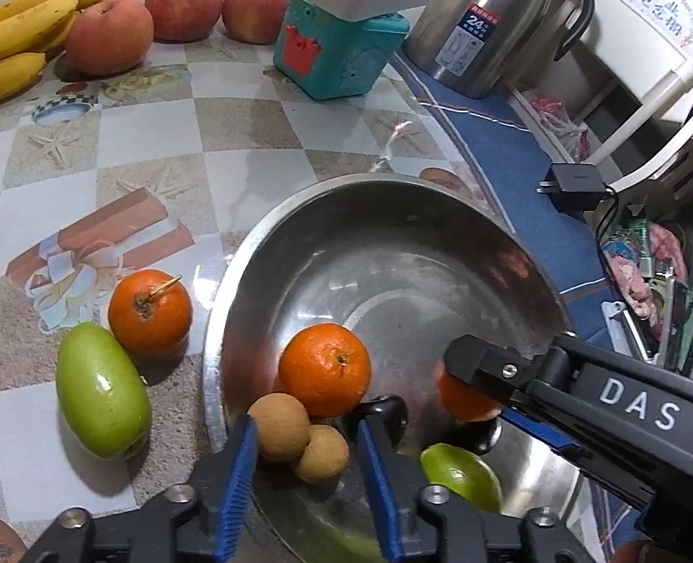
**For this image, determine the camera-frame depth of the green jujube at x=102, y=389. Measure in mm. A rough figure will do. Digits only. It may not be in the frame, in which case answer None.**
101

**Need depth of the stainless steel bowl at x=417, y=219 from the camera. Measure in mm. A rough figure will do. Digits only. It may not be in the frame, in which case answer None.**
221

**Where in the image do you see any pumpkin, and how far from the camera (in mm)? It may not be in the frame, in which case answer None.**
None

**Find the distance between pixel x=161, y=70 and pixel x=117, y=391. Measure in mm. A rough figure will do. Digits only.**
253

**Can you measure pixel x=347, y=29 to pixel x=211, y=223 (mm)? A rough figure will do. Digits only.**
165

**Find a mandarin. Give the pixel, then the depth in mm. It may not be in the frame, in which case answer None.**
x=325, y=369, 137 mm

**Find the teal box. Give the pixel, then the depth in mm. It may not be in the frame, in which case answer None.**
x=333, y=52, 232 mm

